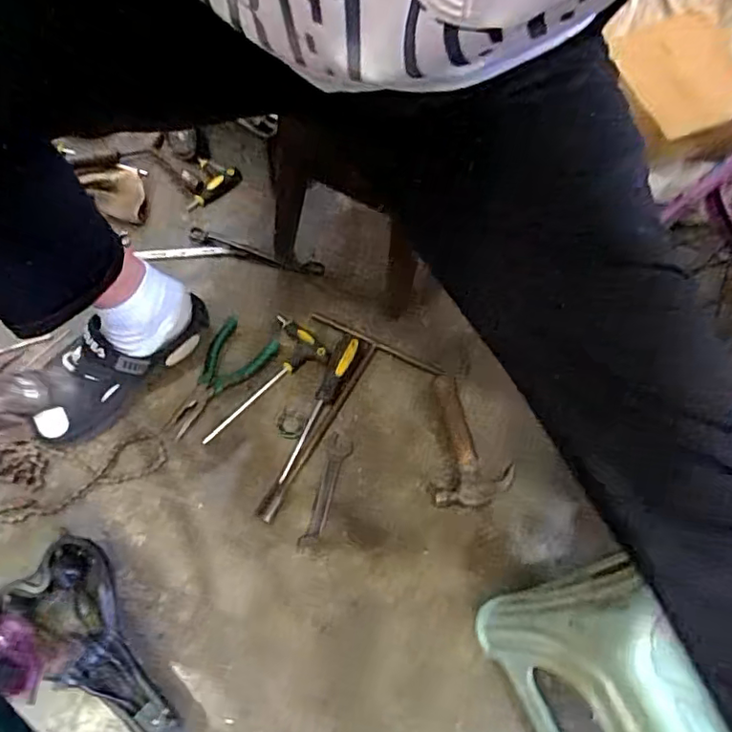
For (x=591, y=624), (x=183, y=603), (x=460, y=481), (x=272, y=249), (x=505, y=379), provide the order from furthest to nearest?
(x=272, y=249) > (x=505, y=379) > (x=460, y=481) > (x=183, y=603) > (x=591, y=624)

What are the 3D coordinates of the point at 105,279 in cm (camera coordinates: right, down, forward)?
(-26.0, -8.2, 54.1)

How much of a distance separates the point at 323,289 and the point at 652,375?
47.4cm

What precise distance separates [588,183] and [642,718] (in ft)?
1.369

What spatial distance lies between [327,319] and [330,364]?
0.086 m

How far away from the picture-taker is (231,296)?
817 millimetres

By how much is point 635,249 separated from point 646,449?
0.512 feet

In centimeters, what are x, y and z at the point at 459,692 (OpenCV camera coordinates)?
(10.0, 36.1, 58.8)

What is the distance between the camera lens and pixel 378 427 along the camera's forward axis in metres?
0.737

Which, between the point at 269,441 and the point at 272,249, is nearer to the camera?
the point at 269,441

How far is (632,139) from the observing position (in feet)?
1.564

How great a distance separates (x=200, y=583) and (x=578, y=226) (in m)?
0.532

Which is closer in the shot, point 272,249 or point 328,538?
point 328,538

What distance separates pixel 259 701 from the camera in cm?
56.0

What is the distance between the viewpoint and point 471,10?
7.94 inches

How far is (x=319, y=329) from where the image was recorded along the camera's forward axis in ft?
2.648

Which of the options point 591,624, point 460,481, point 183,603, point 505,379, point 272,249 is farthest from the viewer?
point 272,249

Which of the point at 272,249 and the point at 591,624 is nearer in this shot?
the point at 591,624

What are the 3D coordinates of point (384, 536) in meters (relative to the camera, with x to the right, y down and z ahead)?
(0.019, 0.213, 0.671)

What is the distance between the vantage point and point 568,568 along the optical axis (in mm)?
660

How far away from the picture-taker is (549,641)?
1.629 feet

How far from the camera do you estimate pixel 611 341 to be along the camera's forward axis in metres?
0.484

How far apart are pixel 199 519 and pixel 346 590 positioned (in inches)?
7.86
